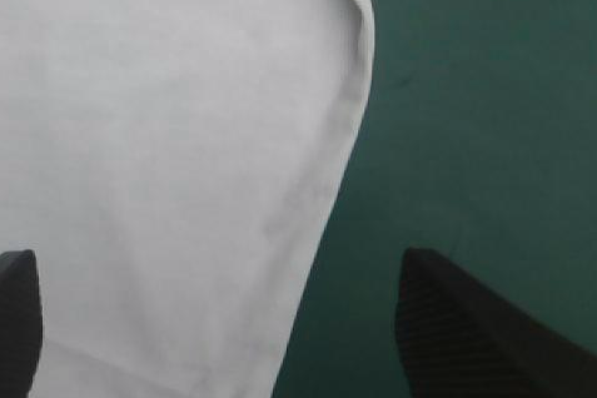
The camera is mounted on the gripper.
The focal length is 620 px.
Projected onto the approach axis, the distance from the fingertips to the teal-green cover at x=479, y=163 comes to 0.11 meters.
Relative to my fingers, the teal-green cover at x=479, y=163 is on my right.
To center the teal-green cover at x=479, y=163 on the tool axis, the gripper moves 0.10 meters right and 0.02 meters down.
